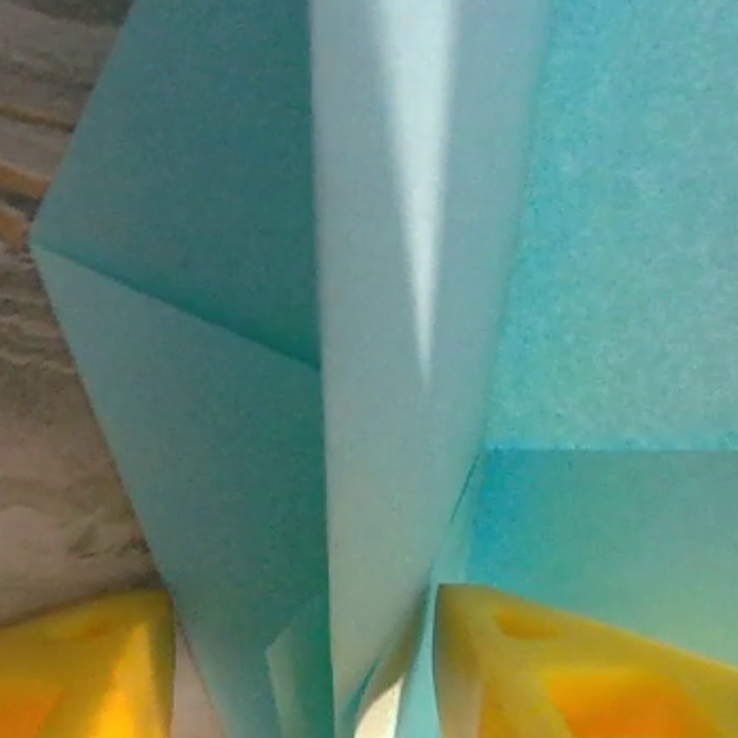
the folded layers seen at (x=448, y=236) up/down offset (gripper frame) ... 46 mm up
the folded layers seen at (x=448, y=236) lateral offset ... 13 mm right
